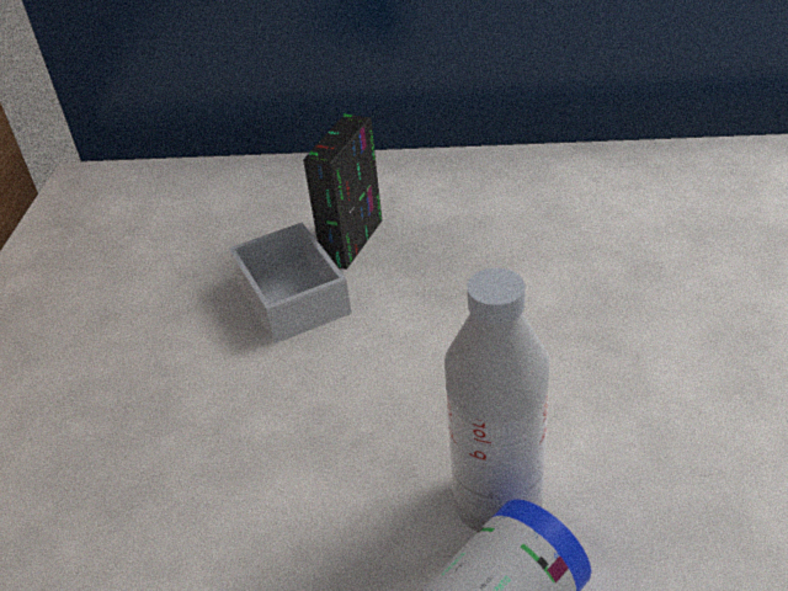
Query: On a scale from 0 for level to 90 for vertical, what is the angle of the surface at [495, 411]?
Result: 90 degrees
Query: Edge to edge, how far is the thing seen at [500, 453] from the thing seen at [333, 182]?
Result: 24.3 cm
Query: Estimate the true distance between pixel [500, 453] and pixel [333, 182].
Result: 30.0 cm
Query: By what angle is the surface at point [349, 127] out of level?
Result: 0 degrees
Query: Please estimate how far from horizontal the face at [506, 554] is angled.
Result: 0 degrees
